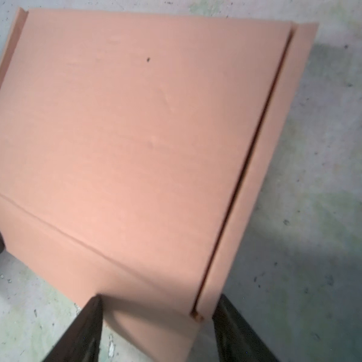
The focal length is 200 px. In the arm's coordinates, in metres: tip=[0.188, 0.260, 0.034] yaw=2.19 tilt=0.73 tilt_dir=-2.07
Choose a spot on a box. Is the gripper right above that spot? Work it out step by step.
Box: pixel (126, 141)
Going straight down, the gripper lands at: (152, 306)
Gap right in the picture ≈ -0.003 m
Gap up in the picture ≈ 0.067 m
Picture right, in the arm's axes = (cos(yaw), sin(yaw)) = (cos(2.19), sin(2.19)) = (-0.580, 0.814)
Picture up, in the arm's axes = (-sin(yaw), cos(yaw)) = (-0.814, -0.580)
Move = gap right * picture right + gap up * picture up = -0.003 * (-0.580, 0.814) + 0.067 * (-0.814, -0.580) = (-0.053, -0.041) m
Target = tip + move = (0.188, 0.260) + (-0.053, -0.041) = (0.135, 0.219) m
Distance to move = sqrt((-0.053)^2 + (-0.041)^2) = 0.067 m
Lined up (within 0.02 m)? 0.067 >= 0.02, so no
